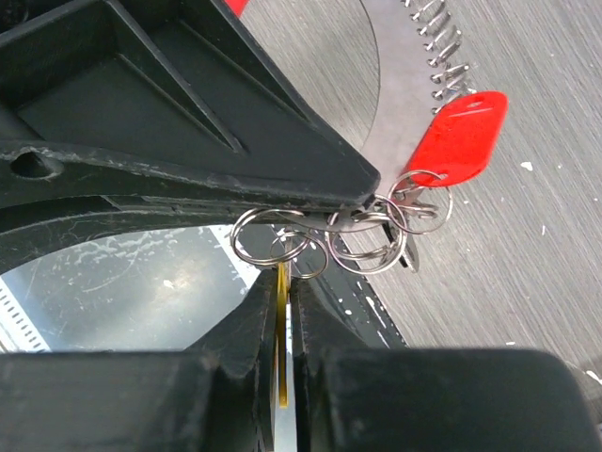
Which one is deeper in the image, the spot at (432, 330) or the spot at (107, 338)? The spot at (107, 338) sits farther back.
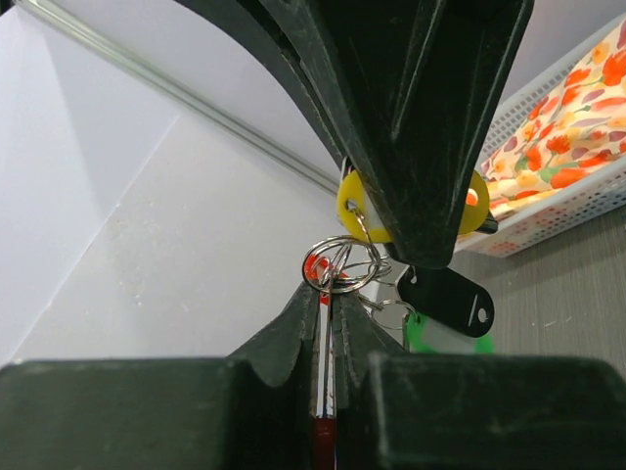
Which one is deeper in the image, the spot at (58, 305) or the spot at (334, 280)? The spot at (58, 305) sits farther back.
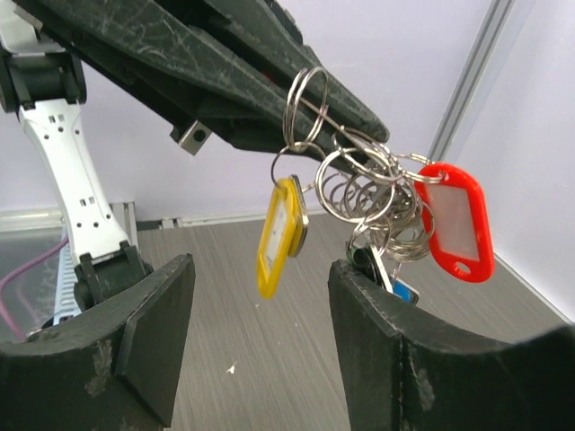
Which one is deeper in the image, the spot at (2, 342) or the spot at (38, 344)? The spot at (2, 342) sits farther back.
